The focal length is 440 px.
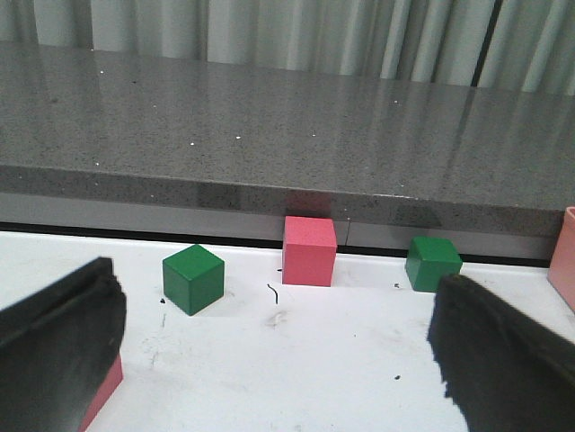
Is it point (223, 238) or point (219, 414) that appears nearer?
point (219, 414)

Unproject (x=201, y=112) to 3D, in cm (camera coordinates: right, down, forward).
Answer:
(-14.7, -14.1, 74.9)

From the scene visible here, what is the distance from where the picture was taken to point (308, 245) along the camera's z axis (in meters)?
0.50

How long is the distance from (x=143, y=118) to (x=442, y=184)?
46.1 centimetres

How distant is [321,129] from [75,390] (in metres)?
0.67

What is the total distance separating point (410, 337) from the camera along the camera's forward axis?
1.542ft

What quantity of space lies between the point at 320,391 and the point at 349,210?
0.23 m

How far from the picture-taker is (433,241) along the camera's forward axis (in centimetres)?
55.0

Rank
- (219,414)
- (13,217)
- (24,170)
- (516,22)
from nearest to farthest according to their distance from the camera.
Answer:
(219,414)
(24,170)
(13,217)
(516,22)

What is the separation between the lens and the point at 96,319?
86 mm

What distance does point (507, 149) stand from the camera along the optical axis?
72.5 cm

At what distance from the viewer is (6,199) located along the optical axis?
554 mm

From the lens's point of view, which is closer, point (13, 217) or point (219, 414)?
point (219, 414)

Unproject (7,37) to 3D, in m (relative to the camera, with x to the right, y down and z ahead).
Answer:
(-0.669, -0.378, 1.058)

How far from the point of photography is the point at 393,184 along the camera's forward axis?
576mm

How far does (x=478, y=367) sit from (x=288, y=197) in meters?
0.47

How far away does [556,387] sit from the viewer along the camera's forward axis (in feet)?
0.22

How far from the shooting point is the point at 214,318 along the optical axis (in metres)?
0.47

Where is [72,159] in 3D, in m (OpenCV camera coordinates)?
(-0.269, -0.045, 0.554)

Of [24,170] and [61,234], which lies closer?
[24,170]

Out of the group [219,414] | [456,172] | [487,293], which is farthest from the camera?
[456,172]

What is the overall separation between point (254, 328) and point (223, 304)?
0.156 ft

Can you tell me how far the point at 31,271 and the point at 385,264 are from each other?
1.401 feet
